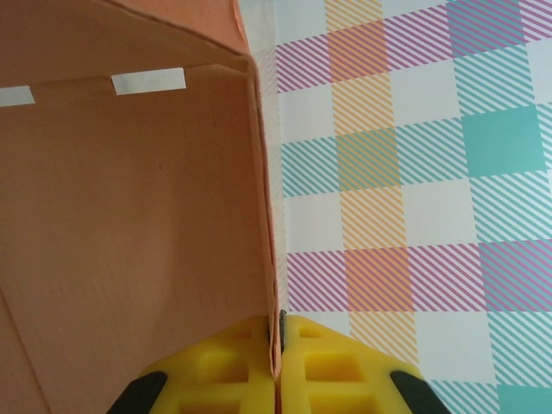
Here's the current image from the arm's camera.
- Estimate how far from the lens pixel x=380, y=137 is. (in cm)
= 49.7
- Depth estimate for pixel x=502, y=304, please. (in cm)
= 42.6
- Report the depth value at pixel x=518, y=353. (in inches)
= 16.3
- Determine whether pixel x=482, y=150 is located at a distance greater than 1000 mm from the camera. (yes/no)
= No.
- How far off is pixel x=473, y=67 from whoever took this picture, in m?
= 0.469
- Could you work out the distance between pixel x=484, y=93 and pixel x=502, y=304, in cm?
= 28.1
